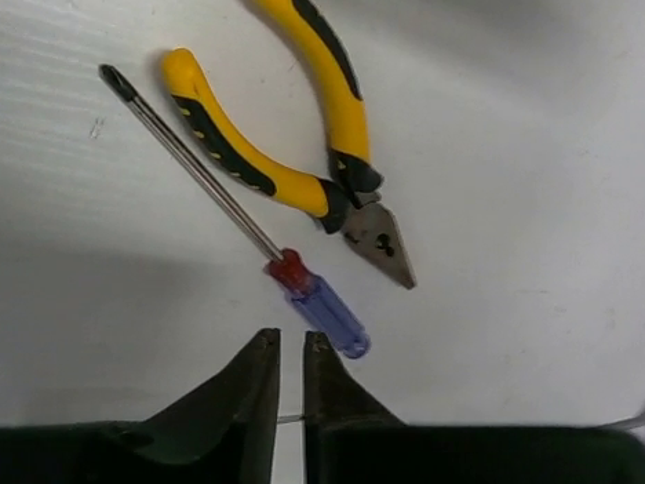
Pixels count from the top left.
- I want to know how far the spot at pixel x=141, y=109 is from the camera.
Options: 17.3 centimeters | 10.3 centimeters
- 17.3 centimeters
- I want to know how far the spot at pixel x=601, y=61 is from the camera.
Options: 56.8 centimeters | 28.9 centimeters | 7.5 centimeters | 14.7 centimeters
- 28.9 centimeters
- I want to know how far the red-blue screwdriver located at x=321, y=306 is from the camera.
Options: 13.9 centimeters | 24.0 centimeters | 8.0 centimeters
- 24.0 centimeters
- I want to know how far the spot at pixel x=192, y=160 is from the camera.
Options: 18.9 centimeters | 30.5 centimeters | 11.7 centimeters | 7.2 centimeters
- 18.9 centimeters
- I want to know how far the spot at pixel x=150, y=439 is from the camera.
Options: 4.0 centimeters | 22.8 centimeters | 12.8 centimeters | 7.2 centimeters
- 7.2 centimeters
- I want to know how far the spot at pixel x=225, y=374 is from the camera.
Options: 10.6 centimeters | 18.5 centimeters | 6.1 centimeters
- 10.6 centimeters
